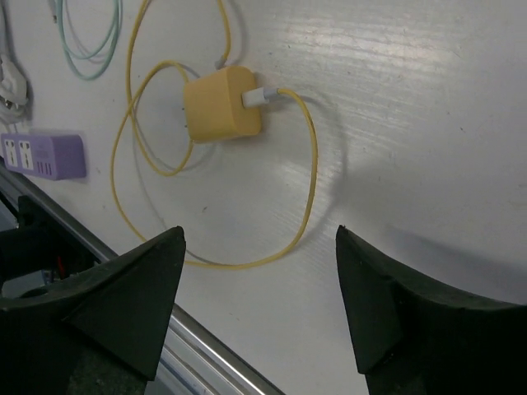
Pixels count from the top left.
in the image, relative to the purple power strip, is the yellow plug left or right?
right
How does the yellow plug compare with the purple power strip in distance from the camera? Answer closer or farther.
closer
